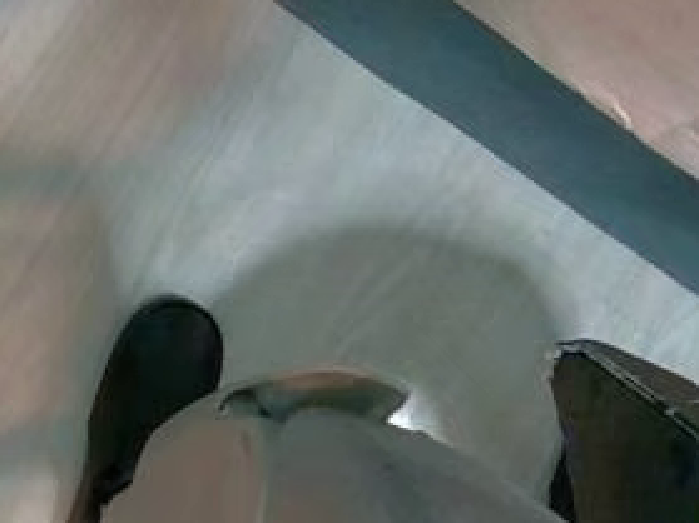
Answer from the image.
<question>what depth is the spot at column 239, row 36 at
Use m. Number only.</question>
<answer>0.636</answer>
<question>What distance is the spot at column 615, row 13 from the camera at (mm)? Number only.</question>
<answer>337</answer>
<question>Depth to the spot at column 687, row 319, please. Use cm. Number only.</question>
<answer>73.1</answer>
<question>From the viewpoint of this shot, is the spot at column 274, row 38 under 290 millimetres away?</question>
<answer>no</answer>
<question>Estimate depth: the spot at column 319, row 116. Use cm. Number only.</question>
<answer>65.3</answer>
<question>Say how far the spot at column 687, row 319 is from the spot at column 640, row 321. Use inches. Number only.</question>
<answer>1.3</answer>
